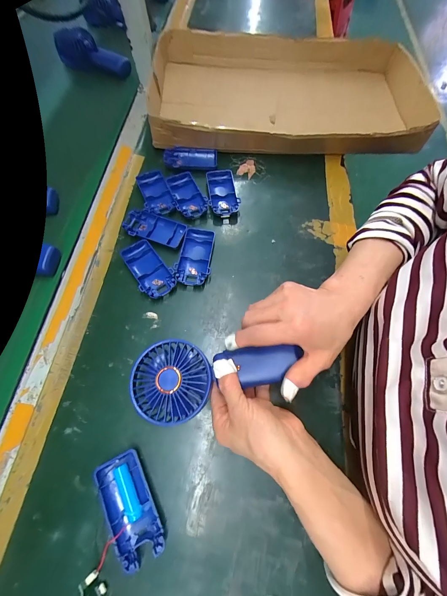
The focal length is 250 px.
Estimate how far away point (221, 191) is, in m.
0.41
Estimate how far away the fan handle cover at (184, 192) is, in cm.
40.7
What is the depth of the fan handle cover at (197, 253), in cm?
36.4
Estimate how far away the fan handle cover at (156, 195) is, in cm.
40.6
